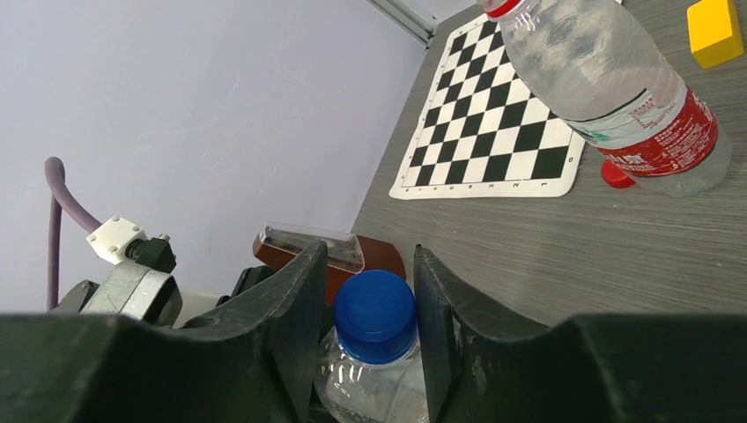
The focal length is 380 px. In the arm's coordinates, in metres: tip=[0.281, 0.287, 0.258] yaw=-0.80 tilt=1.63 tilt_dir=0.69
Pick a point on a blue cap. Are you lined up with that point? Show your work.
Blue cap: at (374, 315)
Spot straight below the gripper: (664, 390)
Error right in the picture ≈ 0.003 m
Error up in the picture ≈ -0.028 m, after correcting for the viewing angle (in raw pixels, the point is above the landing spot)
Picture right, in the arm's axes = (cos(yaw), sin(yaw)) = (cos(-0.80), sin(-0.80)) = (0.697, -0.717)
Picture up, in the arm's axes = (-sin(yaw), cos(yaw)) = (0.717, 0.697)
Move = error right × picture right + error up × picture up = 0.003 × (0.697, -0.717) + (-0.028) × (0.717, 0.697) = (-0.018, -0.022) m
Goal = tip + move = (0.281, 0.287) + (-0.018, -0.022) = (0.263, 0.265) m
Distance to move = √((-0.018)² + (-0.022)²) = 0.028 m
Lined up (within 0.02 m)? 0.028 ≥ 0.02, so no
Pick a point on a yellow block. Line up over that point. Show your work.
Yellow block: at (717, 46)
Spot straight below the gripper: (664, 390)
Error right in the picture ≈ 0.158 m
Error up in the picture ≈ 0.199 m
Picture right, in the arm's axes = (cos(yaw), sin(yaw)) = (cos(-0.80), sin(-0.80)) = (0.697, -0.717)
Picture up, in the arm's axes = (-sin(yaw), cos(yaw)) = (0.717, 0.697)
Move = error right × picture right + error up × picture up = 0.158 × (0.697, -0.717) + 0.199 × (0.717, 0.697) = (0.253, 0.025) m
Goal = tip + move = (0.281, 0.287) + (0.253, 0.025) = (0.534, 0.312) m
Distance to move = √(0.253² + 0.025²) = 0.254 m
Lined up before moving (within 0.02 m)? 0.254 ≥ 0.02, so no
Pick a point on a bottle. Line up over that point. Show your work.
Bottle: at (589, 63)
Spot straight below the gripper: (664, 390)
Error right in the picture ≈ 0.094 m, after correcting for the viewing angle (in raw pixels, the point is left of the landing spot)
Error up in the picture ≈ 0.102 m
Picture right, in the arm's axes = (cos(yaw), sin(yaw)) = (cos(-0.80), sin(-0.80)) = (0.697, -0.717)
Picture up, in the arm's axes = (-sin(yaw), cos(yaw)) = (0.717, 0.697)
Move = error right × picture right + error up × picture up = 0.094 × (0.697, -0.717) + 0.102 × (0.717, 0.697) = (0.139, 0.004) m
Goal = tip + move = (0.281, 0.287) + (0.139, 0.004) = (0.420, 0.291) m
Distance to move = √(0.139² + 0.004²) = 0.139 m
Lined up before moving (within 0.02 m)? 0.139 ≥ 0.02, so no
